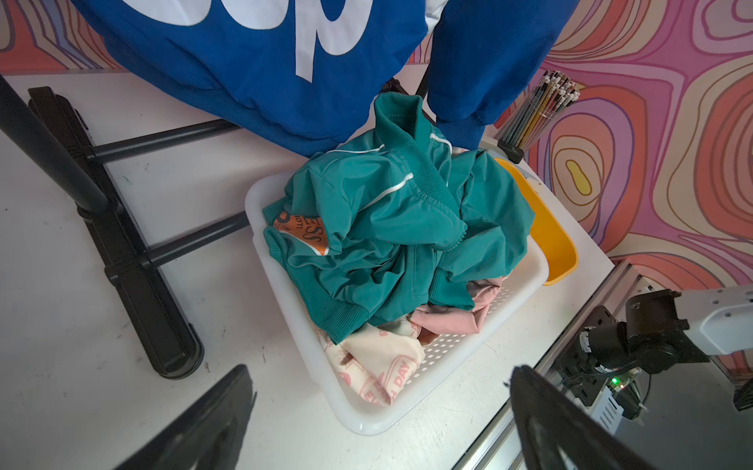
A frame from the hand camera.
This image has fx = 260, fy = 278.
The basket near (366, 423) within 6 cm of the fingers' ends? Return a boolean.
False
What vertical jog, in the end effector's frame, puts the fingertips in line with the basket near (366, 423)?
13.9 cm down
